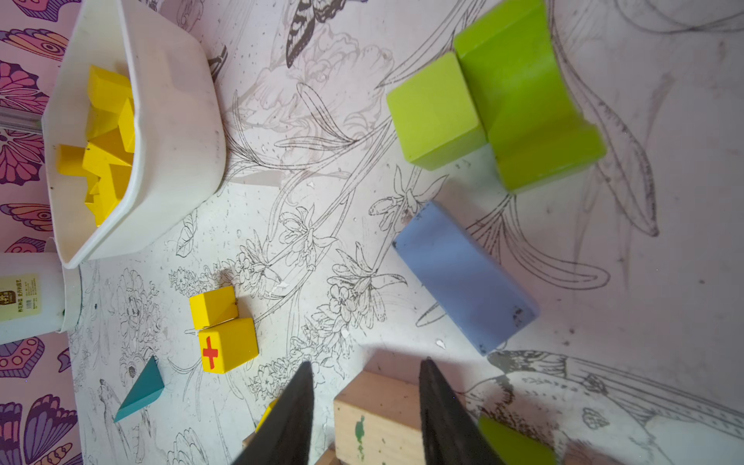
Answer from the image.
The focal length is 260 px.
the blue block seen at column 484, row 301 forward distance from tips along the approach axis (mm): 22
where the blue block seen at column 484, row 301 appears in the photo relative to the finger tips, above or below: above
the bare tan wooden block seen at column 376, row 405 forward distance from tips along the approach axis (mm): 15
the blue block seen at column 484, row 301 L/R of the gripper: right
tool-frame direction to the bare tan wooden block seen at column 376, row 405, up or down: down
